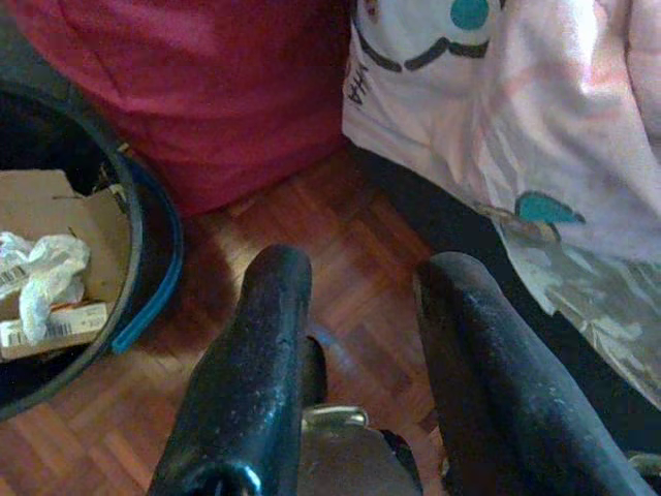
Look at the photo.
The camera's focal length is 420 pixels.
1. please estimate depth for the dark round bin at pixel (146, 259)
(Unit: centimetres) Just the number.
38.1
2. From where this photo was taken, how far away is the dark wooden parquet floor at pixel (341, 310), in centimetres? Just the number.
64.2
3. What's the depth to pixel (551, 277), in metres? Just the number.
0.424
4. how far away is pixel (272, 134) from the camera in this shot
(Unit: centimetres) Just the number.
52.5
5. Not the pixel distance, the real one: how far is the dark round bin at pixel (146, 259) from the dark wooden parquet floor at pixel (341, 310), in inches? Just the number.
13.0
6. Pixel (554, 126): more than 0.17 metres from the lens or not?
Yes
